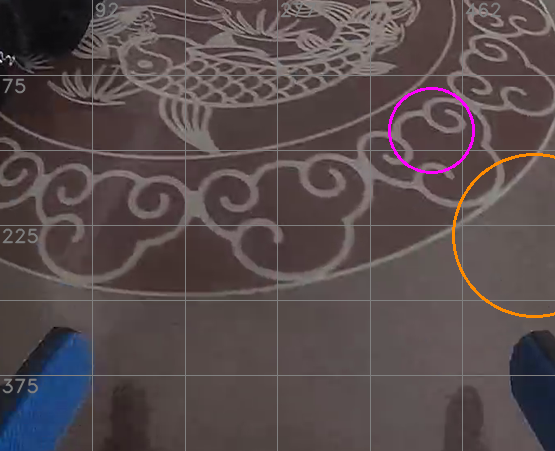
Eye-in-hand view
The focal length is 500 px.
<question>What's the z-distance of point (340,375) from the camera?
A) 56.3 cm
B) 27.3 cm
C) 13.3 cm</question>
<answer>C) 13.3 cm</answer>
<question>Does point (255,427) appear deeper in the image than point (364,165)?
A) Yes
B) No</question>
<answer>B) No</answer>
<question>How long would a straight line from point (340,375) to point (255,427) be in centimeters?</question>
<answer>2.7 cm</answer>
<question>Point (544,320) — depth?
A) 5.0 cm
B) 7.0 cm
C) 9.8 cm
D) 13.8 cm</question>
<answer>D) 13.8 cm</answer>
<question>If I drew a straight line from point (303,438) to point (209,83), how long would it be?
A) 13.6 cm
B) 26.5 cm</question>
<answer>A) 13.6 cm</answer>
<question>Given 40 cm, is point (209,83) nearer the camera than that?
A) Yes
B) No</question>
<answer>A) Yes</answer>
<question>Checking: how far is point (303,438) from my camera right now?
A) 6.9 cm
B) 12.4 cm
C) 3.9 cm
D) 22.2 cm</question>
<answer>B) 12.4 cm</answer>
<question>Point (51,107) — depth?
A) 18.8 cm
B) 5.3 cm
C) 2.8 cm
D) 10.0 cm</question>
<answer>A) 18.8 cm</answer>
